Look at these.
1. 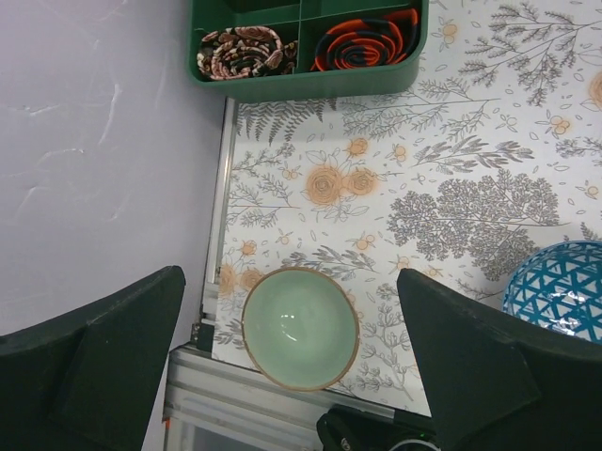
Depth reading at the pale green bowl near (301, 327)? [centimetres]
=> I'd say 39.1 centimetres.
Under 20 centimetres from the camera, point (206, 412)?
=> No
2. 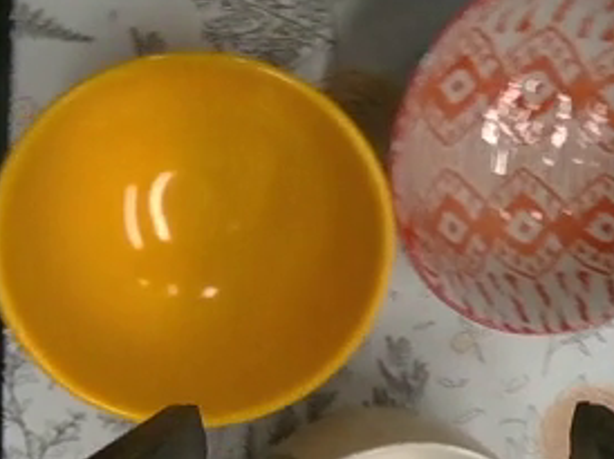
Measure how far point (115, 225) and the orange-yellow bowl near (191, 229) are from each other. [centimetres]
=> 2.4 centimetres
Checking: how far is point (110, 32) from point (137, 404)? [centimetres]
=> Just about 11.5 centimetres.
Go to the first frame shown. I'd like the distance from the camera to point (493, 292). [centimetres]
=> Close to 35.7 centimetres.
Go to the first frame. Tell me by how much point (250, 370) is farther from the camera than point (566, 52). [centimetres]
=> Something like 11.0 centimetres.
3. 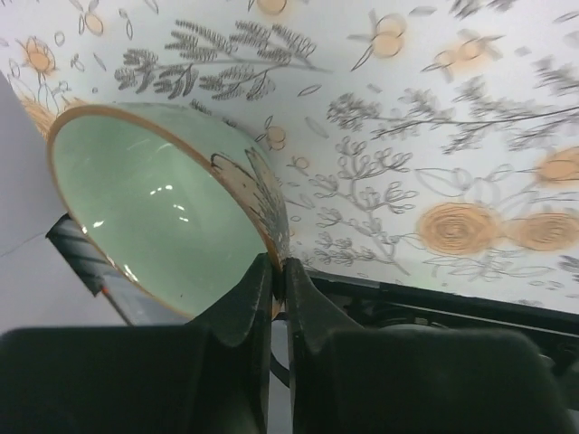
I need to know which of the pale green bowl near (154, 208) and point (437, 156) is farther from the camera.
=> Probably the pale green bowl near (154, 208).
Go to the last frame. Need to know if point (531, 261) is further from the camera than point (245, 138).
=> Yes
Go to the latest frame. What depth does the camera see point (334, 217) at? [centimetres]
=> That's 20.7 centimetres.
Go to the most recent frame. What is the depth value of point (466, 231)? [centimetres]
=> Somewhere near 18.7 centimetres.
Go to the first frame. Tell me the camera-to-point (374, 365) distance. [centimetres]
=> 39.4 centimetres or so.
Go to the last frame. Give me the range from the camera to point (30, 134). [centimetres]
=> Close to 26.2 centimetres.
